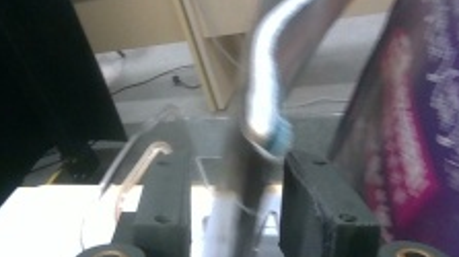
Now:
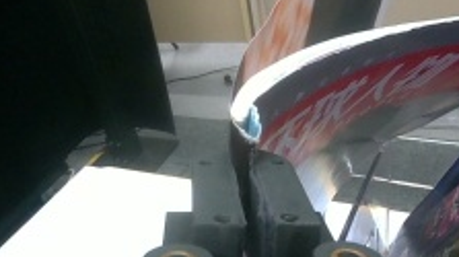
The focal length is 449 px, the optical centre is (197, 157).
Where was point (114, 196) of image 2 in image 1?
[47, 213]
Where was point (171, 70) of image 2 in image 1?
[120, 79]
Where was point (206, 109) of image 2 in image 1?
[157, 113]
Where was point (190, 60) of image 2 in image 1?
[138, 66]
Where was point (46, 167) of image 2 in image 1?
[2, 194]
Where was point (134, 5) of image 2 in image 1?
[66, 18]
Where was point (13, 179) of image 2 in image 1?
out of view
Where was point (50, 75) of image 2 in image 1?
out of view
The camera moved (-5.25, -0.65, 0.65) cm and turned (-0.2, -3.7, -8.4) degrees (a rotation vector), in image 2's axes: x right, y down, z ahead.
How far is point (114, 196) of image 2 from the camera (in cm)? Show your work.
Same point in image 1: (47, 213)
Lens distortion: small
With the camera's turn undone = (47, 213) rotated by (0.2, 3.7, 8.4) degrees = (72, 190)
Parallax in x = 72 - 114 = -42 px
Pixels from centre = 72 - 197 = -125 px
Depth = (focal length * move right - pixels from centre * move ahead) / parallax = (449 * (-5.25) - (-125) * 0.65) / (-42) = (-2357.25 - (-81.25)) / (-42) = -2276 / (-42) = 54.2 cm
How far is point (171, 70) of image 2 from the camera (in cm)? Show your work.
Same point in image 1: (120, 79)
Lens distortion: small
With the camera's turn undone = (120, 79) rotated by (0.2, 3.7, 8.4) degrees = (162, 70)
Parallax in x = 162 - 171 = -9 px, too small to triangulate
Depth ≈ 240.4 cm
